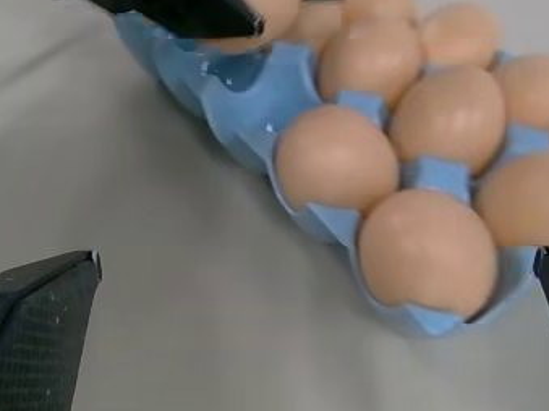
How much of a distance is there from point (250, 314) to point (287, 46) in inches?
4.98

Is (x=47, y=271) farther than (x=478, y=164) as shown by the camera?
No

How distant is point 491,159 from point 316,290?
84 mm

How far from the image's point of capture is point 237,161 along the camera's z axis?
282 mm

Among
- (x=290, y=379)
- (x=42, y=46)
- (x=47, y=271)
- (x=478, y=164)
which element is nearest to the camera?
(x=47, y=271)

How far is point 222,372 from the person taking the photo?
200 mm

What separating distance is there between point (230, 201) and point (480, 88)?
0.107m

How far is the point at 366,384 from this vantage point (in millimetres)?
200

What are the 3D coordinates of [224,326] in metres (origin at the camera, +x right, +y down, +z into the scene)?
(-0.017, 0.040, 0.214)

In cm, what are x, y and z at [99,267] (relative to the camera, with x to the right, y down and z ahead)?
(-2.9, 1.0, 10.5)

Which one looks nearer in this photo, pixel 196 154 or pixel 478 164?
pixel 478 164

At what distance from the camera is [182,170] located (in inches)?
10.80

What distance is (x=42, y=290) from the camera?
8.1 cm

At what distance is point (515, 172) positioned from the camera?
0.223m

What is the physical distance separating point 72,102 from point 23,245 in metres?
0.097

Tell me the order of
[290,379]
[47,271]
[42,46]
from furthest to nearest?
[42,46], [290,379], [47,271]

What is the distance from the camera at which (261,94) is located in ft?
0.908

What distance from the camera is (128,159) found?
0.912ft

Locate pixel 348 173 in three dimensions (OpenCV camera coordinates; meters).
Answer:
(0.025, -0.011, 0.218)

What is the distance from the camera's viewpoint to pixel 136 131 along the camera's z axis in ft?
0.961

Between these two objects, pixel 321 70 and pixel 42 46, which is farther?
pixel 42 46

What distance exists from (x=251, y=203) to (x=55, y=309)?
0.180 m

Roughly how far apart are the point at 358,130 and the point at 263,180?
0.061 meters
